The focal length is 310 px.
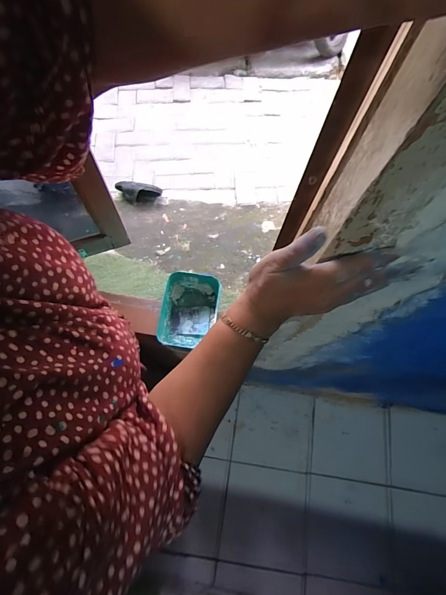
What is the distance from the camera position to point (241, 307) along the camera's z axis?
33.5 cm

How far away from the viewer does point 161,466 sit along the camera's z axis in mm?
289

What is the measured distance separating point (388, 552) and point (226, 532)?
0.621 m

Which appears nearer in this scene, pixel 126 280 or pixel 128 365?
pixel 128 365

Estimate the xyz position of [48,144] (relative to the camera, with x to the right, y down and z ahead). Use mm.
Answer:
(-128, -113, 224)

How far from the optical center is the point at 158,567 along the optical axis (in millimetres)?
1039

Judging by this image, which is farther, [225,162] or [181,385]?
[225,162]

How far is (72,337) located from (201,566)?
1162 mm

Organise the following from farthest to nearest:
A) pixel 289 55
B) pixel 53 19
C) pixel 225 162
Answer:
pixel 289 55 > pixel 225 162 > pixel 53 19

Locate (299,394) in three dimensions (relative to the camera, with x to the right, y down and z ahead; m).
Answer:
(0.315, 0.398, 1.255)

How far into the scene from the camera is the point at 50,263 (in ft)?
0.960

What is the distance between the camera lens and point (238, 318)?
33.5 centimetres

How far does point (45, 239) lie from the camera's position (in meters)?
0.307

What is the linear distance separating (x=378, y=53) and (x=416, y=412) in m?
1.388

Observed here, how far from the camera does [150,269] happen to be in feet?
4.706

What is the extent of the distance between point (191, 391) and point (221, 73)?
7.502 ft

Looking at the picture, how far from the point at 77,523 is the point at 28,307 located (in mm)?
159

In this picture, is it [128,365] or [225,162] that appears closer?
[128,365]

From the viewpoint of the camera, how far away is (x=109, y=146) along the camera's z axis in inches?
67.97

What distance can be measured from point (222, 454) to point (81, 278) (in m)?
1.056

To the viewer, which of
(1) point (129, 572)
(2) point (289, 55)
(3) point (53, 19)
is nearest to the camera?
(3) point (53, 19)

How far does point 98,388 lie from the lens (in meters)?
0.283

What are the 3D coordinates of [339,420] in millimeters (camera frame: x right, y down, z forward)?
(470, 497, 1232)
